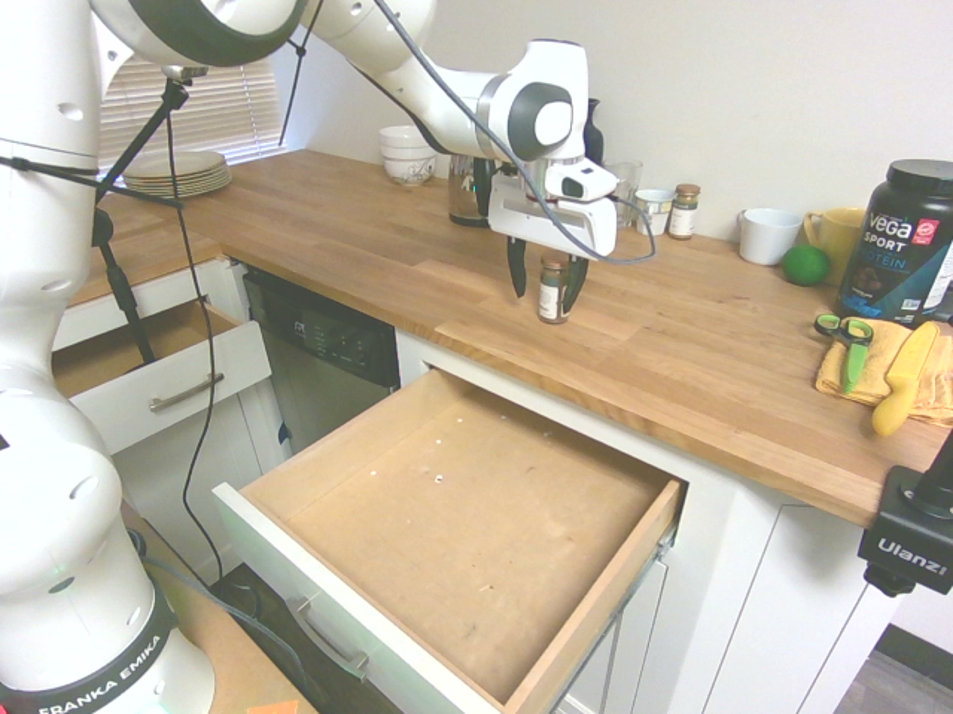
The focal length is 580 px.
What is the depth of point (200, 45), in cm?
32.6
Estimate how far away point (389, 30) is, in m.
0.462
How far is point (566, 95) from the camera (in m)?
0.660
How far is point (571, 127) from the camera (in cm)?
68.4
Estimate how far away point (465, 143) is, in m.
0.687
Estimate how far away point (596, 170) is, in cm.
74.8
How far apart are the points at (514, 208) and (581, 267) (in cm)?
12.7
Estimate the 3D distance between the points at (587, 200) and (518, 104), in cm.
15.3
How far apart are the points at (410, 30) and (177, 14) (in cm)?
21.1
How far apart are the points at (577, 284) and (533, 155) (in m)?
0.217
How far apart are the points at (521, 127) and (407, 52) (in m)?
0.178
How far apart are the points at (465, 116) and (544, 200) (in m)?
0.161
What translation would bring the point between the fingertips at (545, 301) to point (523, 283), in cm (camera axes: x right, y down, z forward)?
-3.3, -2.8, 1.0
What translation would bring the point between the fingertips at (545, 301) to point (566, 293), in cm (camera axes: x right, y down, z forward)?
2.4, -0.6, -4.9
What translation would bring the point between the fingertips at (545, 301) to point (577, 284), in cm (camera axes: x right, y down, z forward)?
3.7, -1.8, -5.7
